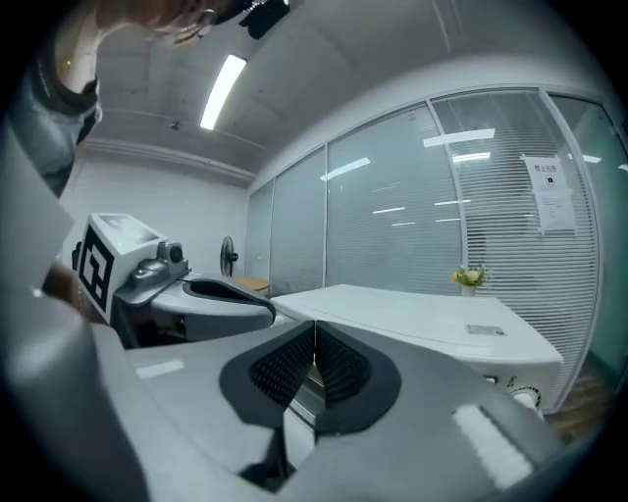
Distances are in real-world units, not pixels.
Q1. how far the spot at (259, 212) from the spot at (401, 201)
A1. 232.1 centimeters

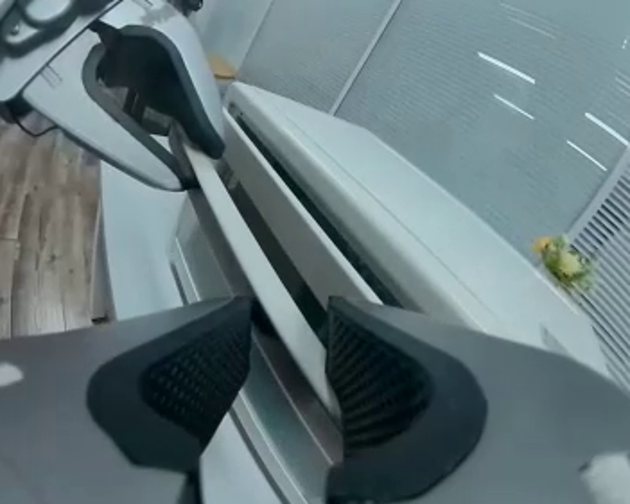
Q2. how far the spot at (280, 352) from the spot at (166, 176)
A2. 10.4 centimeters

